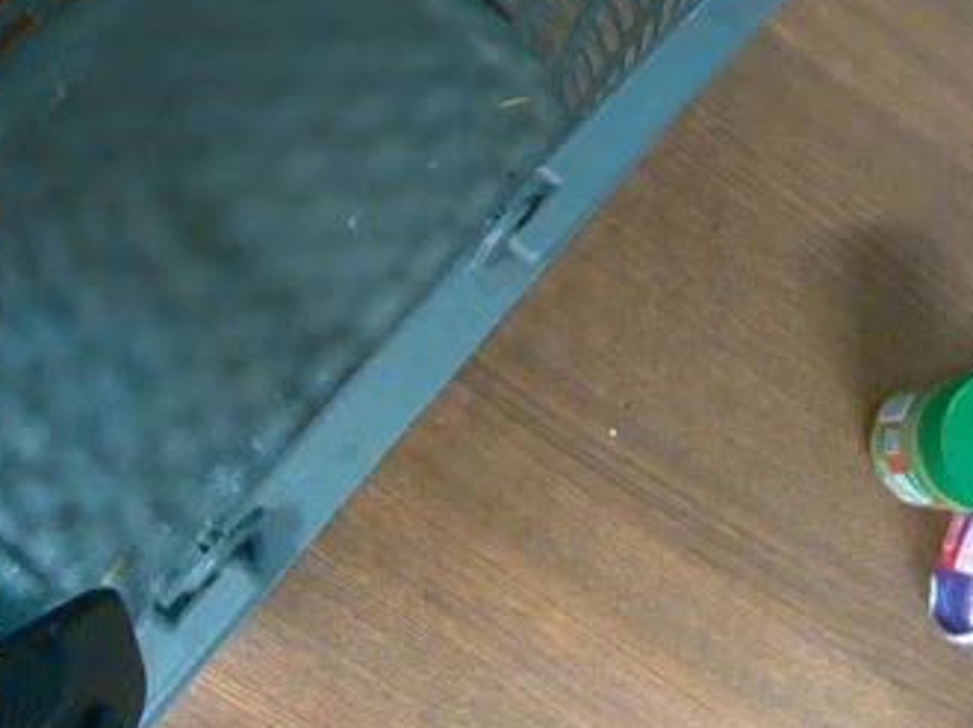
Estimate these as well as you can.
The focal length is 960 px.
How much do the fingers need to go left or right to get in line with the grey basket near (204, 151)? 8.1 inches left to line up with the grey basket near (204, 151).
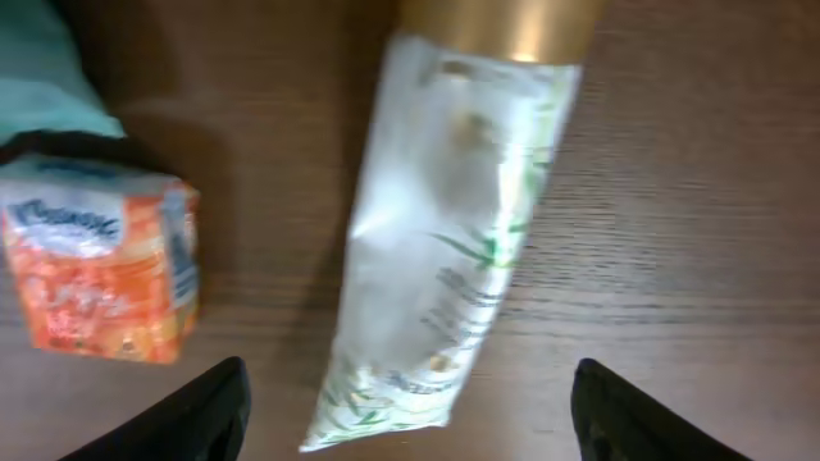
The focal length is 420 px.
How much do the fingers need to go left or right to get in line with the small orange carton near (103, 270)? 4.2 inches left to line up with the small orange carton near (103, 270).
